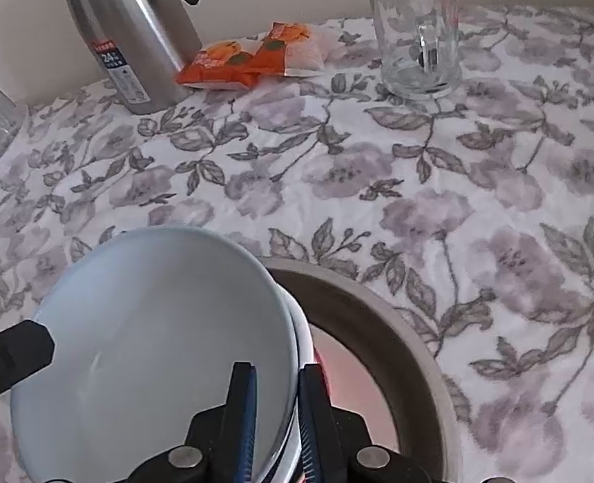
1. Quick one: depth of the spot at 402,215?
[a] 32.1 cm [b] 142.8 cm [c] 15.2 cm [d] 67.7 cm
[a]
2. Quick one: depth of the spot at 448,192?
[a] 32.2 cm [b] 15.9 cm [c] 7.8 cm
[a]
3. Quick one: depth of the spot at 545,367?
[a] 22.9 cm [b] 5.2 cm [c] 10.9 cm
[a]
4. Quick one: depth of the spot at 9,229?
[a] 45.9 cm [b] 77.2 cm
[a]
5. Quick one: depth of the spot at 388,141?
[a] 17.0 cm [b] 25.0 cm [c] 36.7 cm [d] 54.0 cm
[c]
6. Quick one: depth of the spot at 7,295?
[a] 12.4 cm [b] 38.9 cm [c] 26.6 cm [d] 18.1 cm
[b]
